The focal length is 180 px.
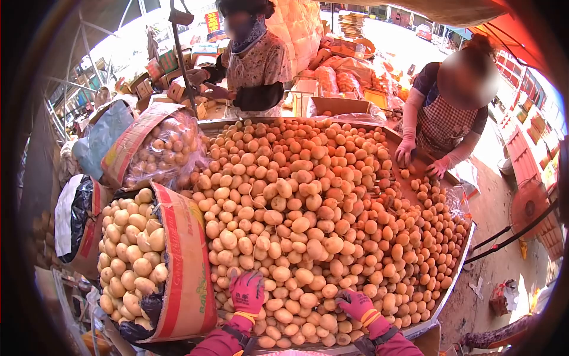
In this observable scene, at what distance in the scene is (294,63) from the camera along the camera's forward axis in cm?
178.8

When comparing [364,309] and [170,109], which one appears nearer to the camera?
[364,309]

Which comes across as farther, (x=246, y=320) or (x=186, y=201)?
(x=186, y=201)

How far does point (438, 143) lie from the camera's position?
0.721m

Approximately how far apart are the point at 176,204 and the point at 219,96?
0.546 meters

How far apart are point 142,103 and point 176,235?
2.930m

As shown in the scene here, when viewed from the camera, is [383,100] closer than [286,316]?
No

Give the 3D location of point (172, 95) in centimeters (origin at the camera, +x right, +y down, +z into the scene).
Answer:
(-178.9, -127.3, 199.7)

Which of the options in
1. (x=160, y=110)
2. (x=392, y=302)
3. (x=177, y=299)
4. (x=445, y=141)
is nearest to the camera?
(x=177, y=299)

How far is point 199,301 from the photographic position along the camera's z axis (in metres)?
0.319

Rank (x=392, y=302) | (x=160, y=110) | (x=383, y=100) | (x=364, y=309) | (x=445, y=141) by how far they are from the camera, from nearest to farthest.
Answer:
(x=364, y=309), (x=392, y=302), (x=160, y=110), (x=445, y=141), (x=383, y=100)

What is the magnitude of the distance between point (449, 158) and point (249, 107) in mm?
1014

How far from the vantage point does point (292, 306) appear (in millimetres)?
431

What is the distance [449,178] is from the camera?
2.269ft

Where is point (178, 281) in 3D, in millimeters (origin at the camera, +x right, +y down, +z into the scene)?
(-228, 195, 264)

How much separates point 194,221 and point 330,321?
476 millimetres

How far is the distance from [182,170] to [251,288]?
19.11 inches

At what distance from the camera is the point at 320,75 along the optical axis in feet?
5.965

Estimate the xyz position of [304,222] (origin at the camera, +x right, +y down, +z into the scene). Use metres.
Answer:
(0.028, 0.112, 0.497)

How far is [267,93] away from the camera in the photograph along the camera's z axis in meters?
0.690

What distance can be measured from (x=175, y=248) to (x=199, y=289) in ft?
0.439

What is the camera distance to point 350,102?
103.2 centimetres

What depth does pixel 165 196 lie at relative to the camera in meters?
0.352
